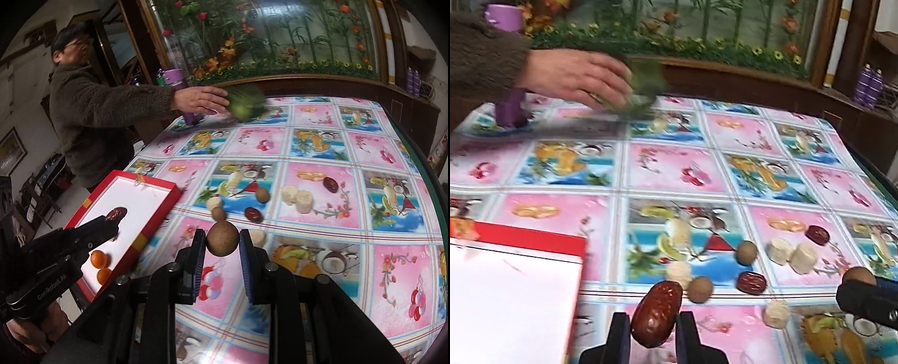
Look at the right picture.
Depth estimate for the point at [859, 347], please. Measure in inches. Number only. 8.9
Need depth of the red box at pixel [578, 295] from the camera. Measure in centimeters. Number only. 23.6
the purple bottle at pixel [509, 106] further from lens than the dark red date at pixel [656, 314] yes
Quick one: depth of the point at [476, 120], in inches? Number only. 19.5
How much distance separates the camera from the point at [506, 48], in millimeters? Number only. 323
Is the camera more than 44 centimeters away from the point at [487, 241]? no
